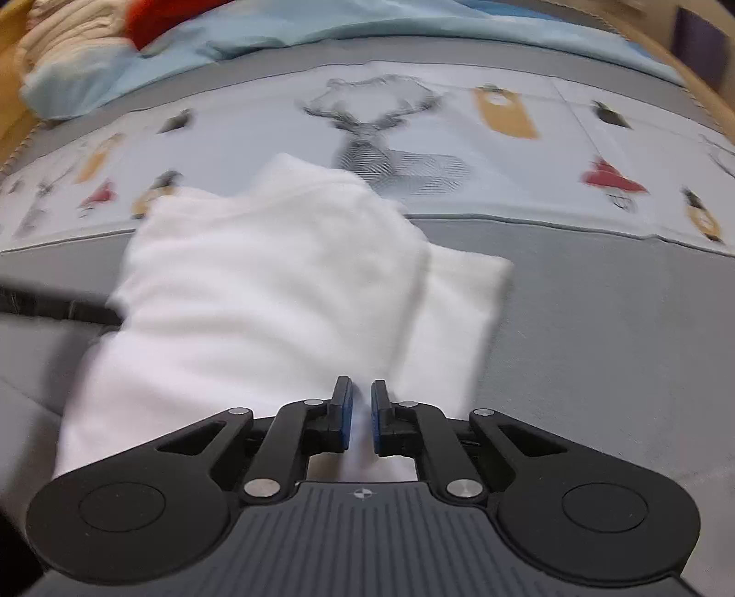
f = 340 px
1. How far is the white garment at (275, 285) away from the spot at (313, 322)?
32 mm
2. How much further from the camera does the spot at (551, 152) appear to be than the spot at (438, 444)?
205 mm
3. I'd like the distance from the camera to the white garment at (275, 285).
175 mm
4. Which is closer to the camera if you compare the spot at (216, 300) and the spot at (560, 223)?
The spot at (216, 300)
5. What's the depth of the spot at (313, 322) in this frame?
162 mm
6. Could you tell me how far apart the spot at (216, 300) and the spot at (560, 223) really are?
252 mm
